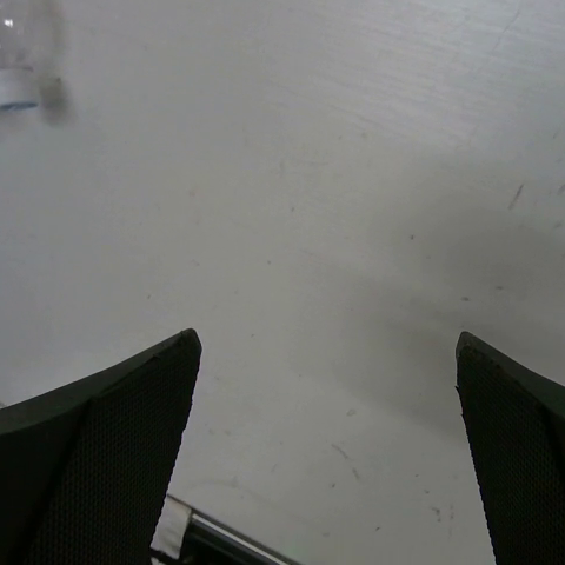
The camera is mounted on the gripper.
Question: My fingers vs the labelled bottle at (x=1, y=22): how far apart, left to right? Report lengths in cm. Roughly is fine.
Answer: left: 25 cm

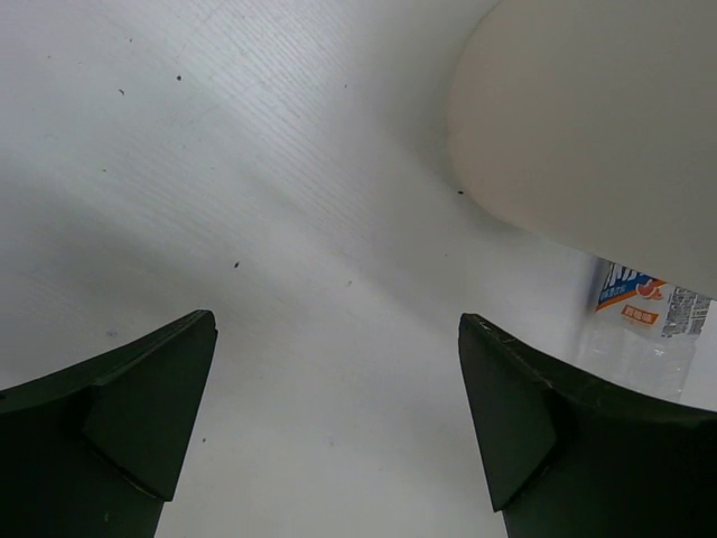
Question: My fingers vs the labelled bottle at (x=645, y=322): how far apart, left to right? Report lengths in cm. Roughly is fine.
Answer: right: 23 cm

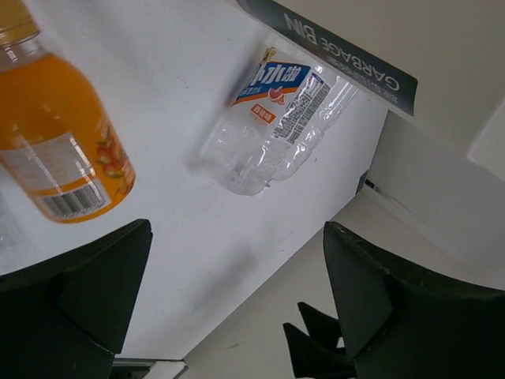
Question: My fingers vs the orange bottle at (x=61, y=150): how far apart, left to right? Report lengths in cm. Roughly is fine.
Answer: left: 9 cm

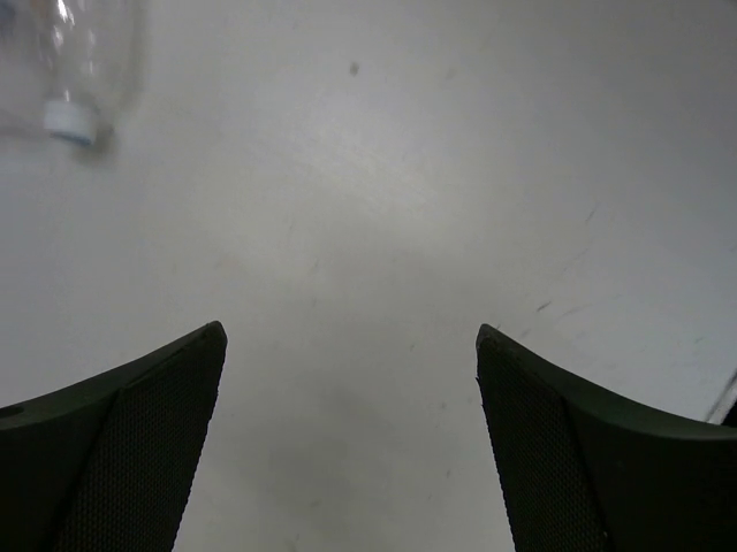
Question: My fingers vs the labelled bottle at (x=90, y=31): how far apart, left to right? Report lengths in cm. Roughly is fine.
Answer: left: 20 cm

